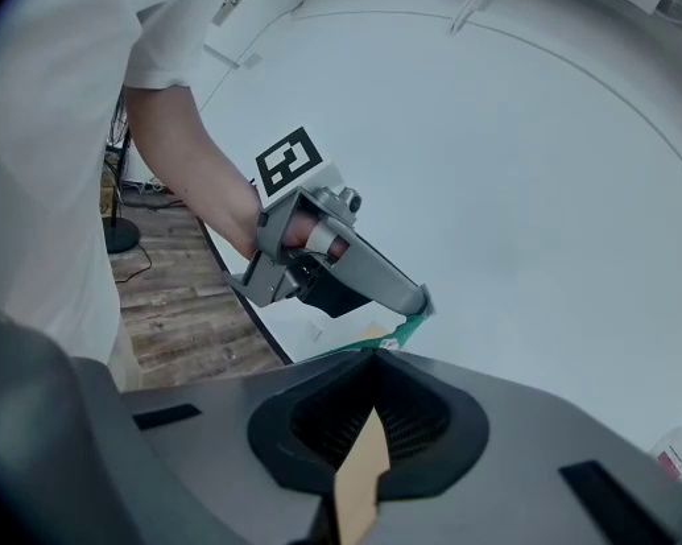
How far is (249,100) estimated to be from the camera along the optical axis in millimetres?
1268

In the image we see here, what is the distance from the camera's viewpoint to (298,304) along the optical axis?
1074mm

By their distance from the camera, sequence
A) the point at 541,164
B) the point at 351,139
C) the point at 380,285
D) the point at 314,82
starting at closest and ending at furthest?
the point at 380,285, the point at 541,164, the point at 351,139, the point at 314,82

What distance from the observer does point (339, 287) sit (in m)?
0.20

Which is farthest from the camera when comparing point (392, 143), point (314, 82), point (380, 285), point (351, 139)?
point (314, 82)

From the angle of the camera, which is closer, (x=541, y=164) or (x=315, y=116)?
(x=541, y=164)

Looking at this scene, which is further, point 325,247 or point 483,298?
point 483,298

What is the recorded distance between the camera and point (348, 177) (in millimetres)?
842

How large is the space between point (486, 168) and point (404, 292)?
71.4 centimetres

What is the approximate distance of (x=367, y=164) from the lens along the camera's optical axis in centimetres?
78.6

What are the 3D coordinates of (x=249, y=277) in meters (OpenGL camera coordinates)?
(-0.085, -0.006, -0.183)

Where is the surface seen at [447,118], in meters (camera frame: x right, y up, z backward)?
(0.404, 0.608, -0.574)

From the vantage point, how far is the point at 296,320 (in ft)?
3.62

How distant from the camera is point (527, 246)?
1.619ft

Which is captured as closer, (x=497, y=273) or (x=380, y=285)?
(x=380, y=285)

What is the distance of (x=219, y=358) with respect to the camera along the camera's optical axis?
100.6cm

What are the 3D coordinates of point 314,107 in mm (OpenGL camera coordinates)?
(-183, 921, -919)

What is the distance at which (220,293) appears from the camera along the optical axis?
135.2cm

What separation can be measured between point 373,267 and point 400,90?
3.243 feet

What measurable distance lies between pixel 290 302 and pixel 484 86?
4.561 feet

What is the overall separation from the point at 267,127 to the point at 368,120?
79.9 centimetres

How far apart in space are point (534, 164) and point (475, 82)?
43.1 cm

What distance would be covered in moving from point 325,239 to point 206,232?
1989 mm
